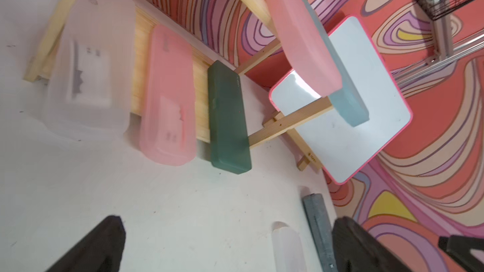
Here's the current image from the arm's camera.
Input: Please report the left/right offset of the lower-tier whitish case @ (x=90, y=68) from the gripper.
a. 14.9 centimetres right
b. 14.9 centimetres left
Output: b. 14.9 centimetres left
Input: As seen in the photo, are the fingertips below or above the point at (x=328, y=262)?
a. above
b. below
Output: a. above
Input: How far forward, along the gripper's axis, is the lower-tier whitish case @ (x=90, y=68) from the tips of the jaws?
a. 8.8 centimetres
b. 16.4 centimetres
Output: b. 16.4 centimetres
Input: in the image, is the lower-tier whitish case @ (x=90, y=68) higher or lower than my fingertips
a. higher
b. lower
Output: a. higher
